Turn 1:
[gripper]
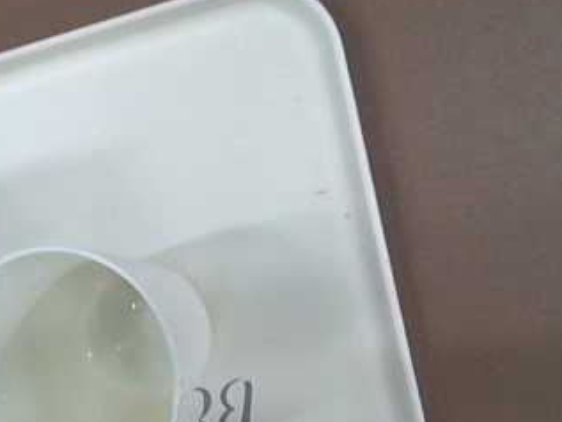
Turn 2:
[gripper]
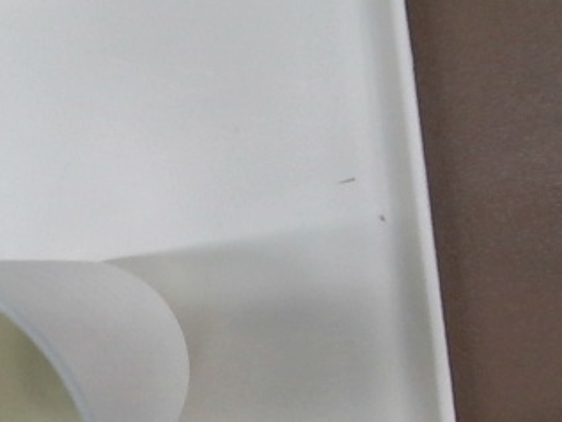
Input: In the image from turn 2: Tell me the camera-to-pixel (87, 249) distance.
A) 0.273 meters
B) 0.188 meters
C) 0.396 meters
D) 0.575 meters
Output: B)
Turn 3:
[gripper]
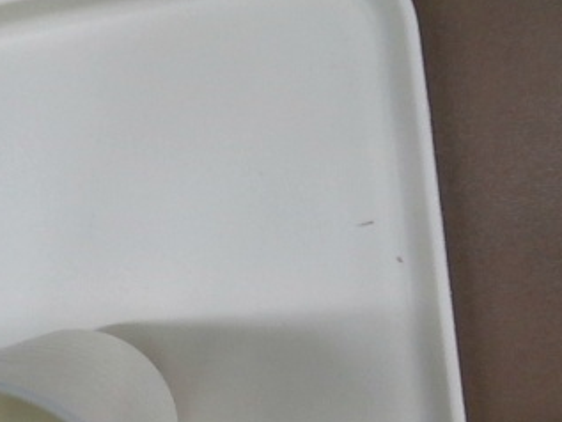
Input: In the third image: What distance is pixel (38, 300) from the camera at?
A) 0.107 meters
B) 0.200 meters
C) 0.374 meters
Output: B)
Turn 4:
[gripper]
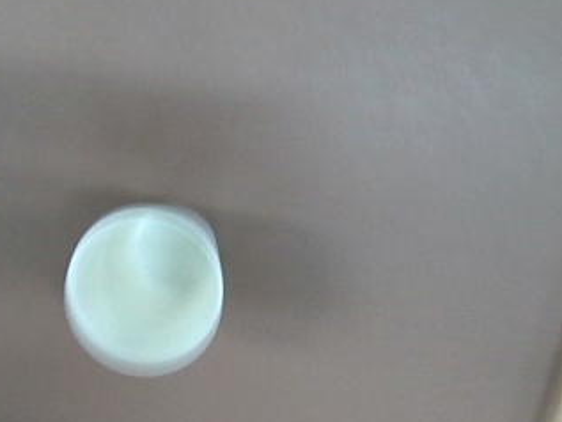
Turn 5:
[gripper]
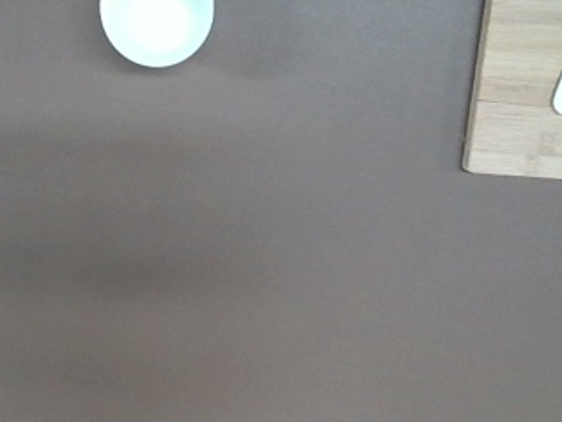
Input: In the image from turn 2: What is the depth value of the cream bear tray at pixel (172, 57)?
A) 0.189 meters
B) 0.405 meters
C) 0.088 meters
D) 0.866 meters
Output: A)
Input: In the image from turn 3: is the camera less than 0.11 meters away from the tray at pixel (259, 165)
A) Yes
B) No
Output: B)
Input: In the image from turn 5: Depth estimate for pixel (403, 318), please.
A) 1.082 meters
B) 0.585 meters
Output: B)
